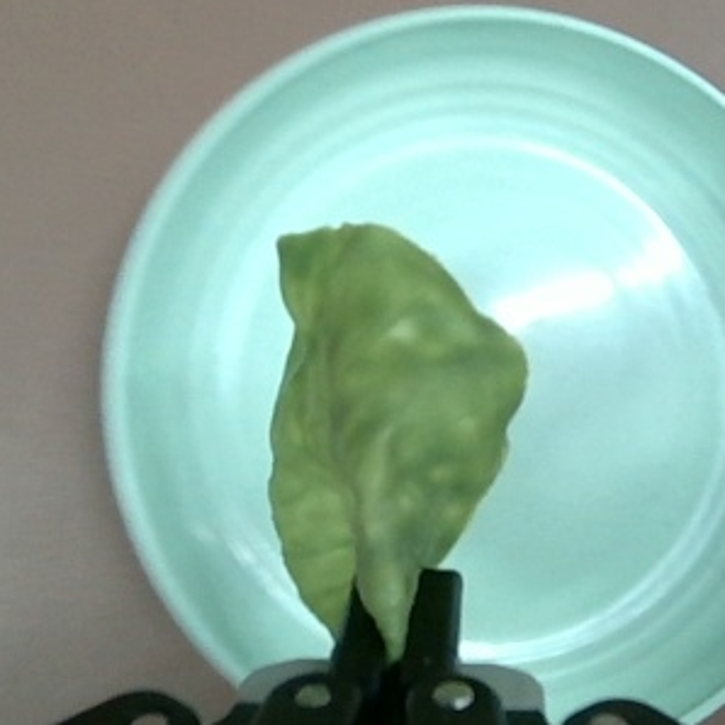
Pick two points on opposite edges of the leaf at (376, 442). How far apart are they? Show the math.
Real span ≈ 4.0 cm
Edges: (270, 438), (506, 447)
Span in pixels = √((506 − 270)² + (447 − 438)²) = 236 px
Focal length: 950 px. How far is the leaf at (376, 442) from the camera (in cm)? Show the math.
Distance = focal length × real span ÷ span in pixels = 950 × 4.0 ÷ 236 = 16.1 cm
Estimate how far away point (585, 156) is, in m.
0.276
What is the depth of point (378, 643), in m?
0.136
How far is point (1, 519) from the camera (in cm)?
24.2
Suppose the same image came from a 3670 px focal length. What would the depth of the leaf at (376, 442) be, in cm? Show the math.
Distance = focal length × real span ÷ span in pixels = 3670 × 4.0 ÷ 236 = 62.2 cm
